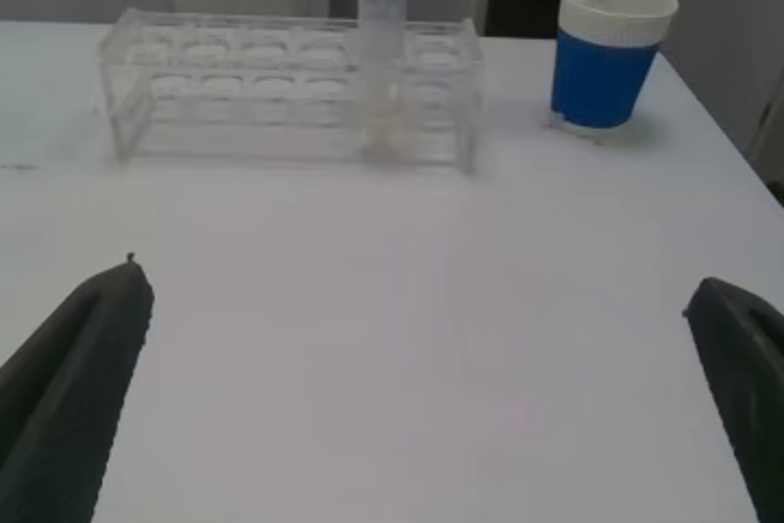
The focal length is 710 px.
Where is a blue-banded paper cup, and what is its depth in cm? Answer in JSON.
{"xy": [615, 27], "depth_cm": 45.6}
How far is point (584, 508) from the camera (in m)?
0.284
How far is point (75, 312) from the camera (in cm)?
10.0
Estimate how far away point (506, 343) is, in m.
0.353
